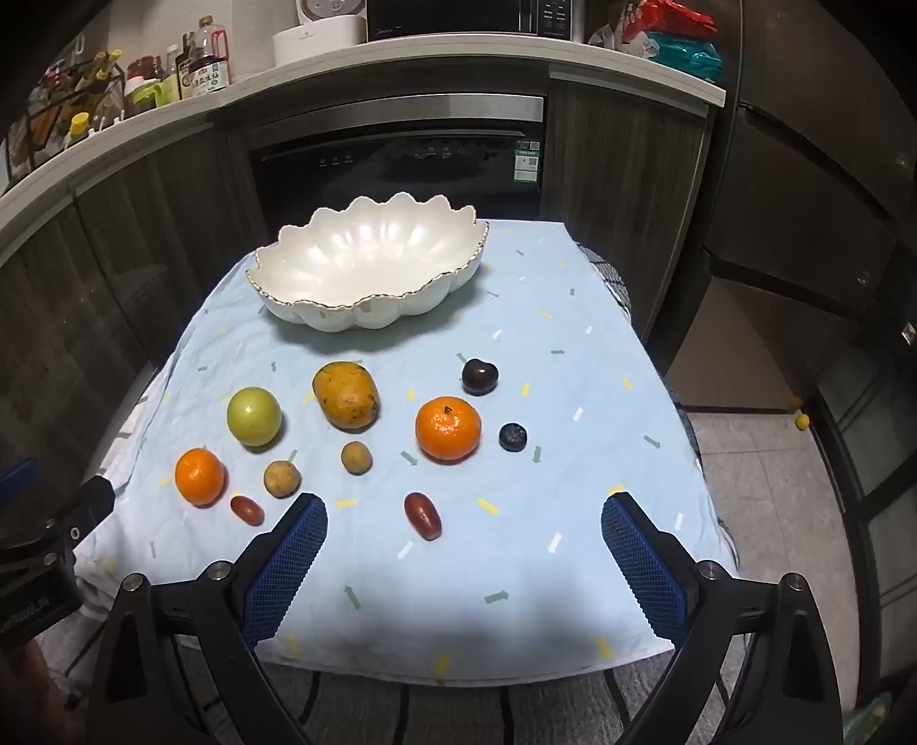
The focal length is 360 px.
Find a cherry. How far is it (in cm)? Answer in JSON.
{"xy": [480, 377], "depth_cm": 28.5}
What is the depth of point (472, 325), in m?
0.357
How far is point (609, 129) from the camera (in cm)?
46.1
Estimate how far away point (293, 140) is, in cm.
49.4
